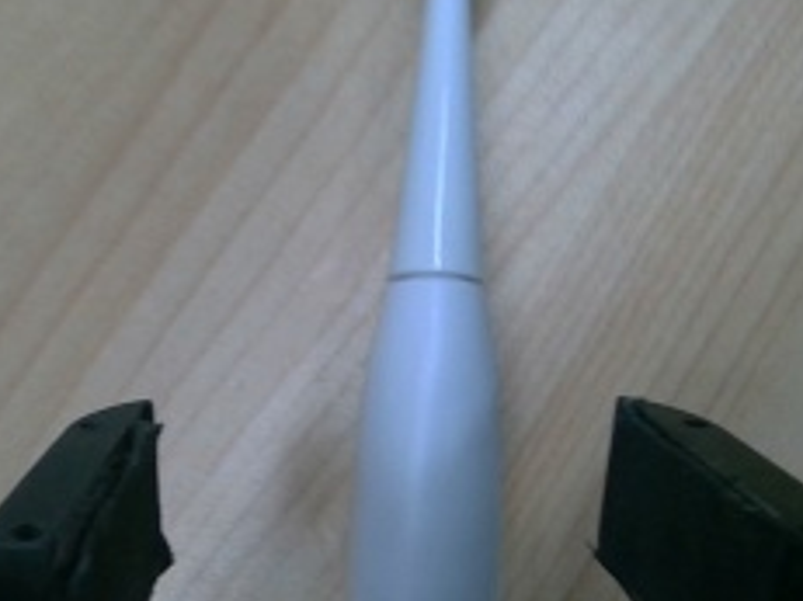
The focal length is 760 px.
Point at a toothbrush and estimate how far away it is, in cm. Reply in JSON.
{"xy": [429, 484], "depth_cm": 11.8}
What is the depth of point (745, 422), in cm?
12.6
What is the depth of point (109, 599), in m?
0.080
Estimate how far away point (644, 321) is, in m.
0.130
